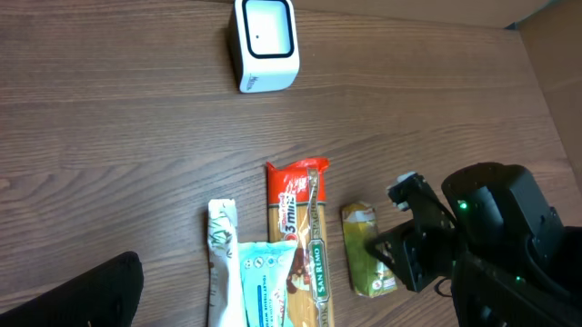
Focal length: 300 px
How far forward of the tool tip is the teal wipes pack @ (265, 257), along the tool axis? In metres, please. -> Around 0.215 m
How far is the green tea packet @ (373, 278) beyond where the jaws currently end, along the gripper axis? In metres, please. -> Around 0.232 m
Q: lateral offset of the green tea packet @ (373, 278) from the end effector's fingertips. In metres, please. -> Right 0.115 m
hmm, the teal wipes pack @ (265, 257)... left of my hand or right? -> Left
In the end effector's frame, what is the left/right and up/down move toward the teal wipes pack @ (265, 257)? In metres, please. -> Left 0.033 m, then down 0.201 m
